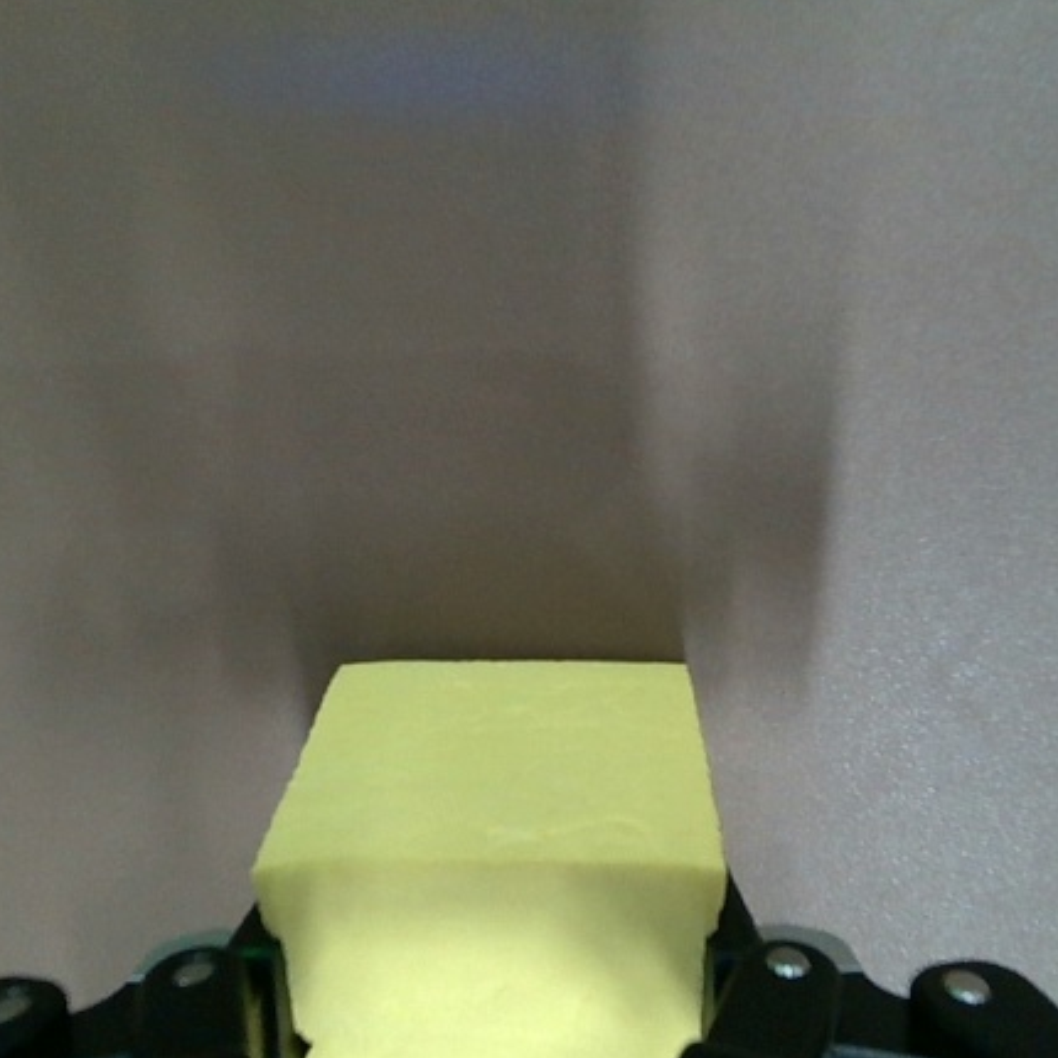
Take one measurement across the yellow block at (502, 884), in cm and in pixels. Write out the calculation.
Real size ≈ 5.8 cm
Edges: (257, 884), (722, 884)
Size in pixels = 722 - 257 = 465 px
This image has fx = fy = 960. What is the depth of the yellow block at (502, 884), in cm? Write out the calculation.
Distance from the camera = focal length * real size / size in pixels = 960 * 5.8 / 465 = 12.0 cm
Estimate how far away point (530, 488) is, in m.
0.170
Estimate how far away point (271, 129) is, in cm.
16.3
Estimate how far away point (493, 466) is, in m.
0.170
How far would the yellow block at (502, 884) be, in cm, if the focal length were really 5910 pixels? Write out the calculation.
Distance from the camera = focal length * real size / size in pixels = 5910 * 5.8 / 465 = 73.7 cm
